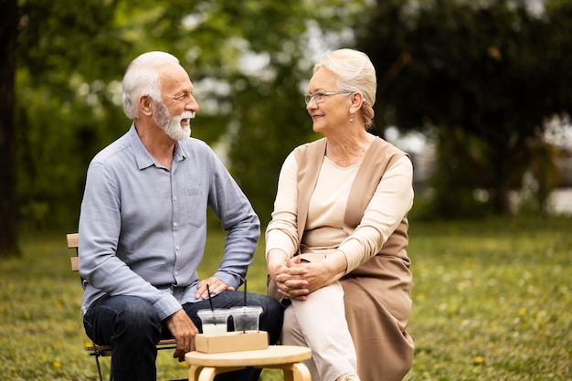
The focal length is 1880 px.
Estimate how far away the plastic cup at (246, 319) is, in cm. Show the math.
Endpoints: (229, 312), (262, 312)
Real span ≈ 12.5 cm
Apparent span = 262 - 229 = 33 px
Distance from the camera = focal length × real span / apparent span = 1880 × 12.5 / 33 = 712.1 cm
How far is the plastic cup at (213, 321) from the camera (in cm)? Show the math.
Endpoints: (197, 314), (229, 314)
Real span ≈ 12.4 cm
Apparent span = 229 - 197 = 32 px
Distance from the camera = focal length × real span / apparent span = 1880 × 12.4 / 32 = 728.5 cm
